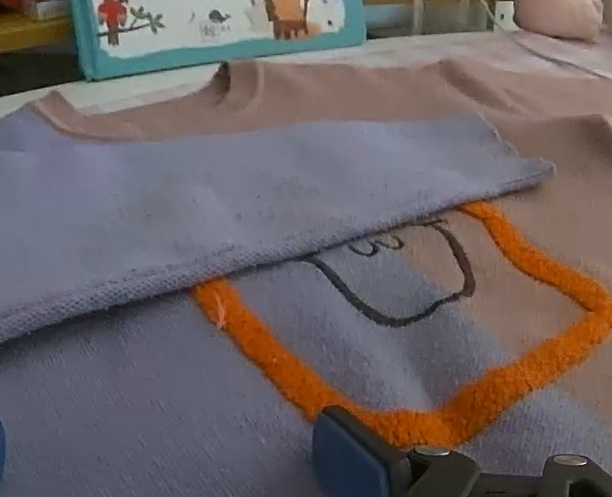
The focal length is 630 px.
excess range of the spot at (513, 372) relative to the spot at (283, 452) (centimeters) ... 2.6
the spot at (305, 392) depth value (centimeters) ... 17.3
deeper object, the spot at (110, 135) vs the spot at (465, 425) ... spot at (110, 135)
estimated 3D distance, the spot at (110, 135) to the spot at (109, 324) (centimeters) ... 15.6
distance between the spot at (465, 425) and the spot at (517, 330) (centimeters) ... 4.9
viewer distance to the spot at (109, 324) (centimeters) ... 18.8
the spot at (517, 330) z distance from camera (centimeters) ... 20.1
